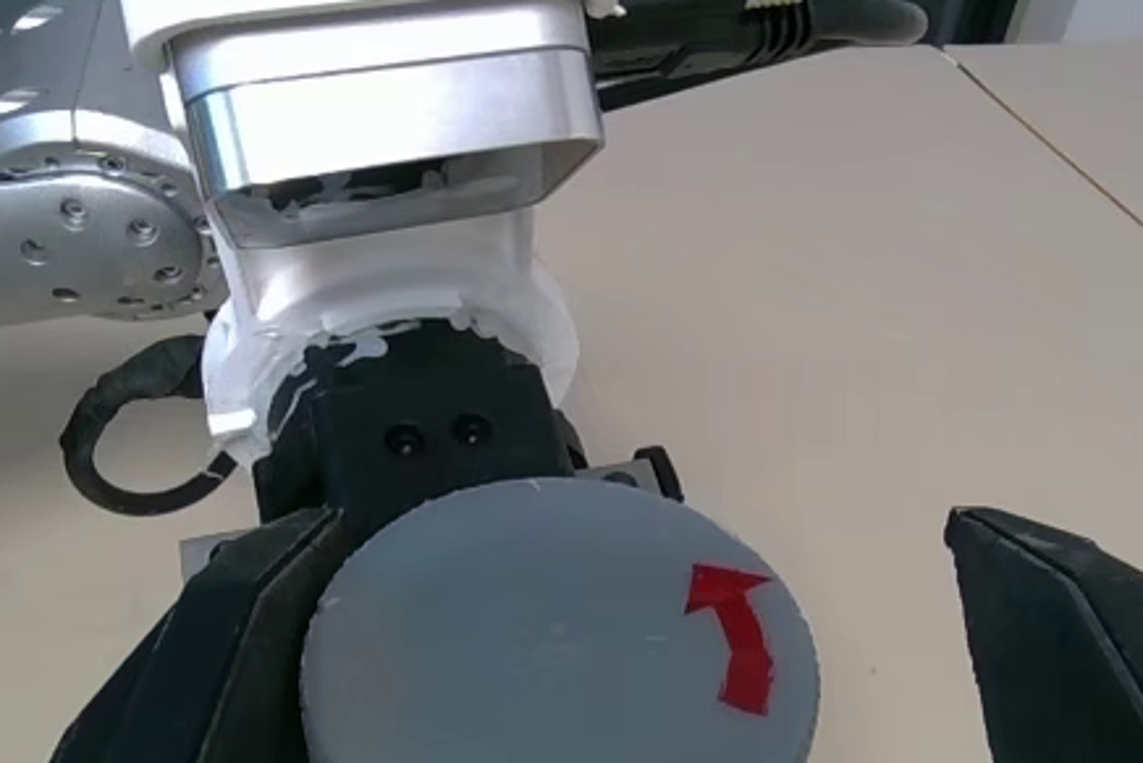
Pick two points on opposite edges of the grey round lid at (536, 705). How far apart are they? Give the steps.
Real size ≈ 4.8 cm
Opposite edges: (302, 705), (816, 705)
Apparent size = 816 − 302 = 514 px
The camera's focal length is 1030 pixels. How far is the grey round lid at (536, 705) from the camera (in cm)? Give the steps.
Depth = focal length × real size / apparent size = 1030 × 4.8 / 514 = 9.6 cm
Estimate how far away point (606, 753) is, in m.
0.092
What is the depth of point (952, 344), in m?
0.476
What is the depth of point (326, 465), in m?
0.140
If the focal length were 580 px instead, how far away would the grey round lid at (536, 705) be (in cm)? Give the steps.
Depth = focal length × real size / apparent size = 580 × 4.8 / 514 = 5.4 cm
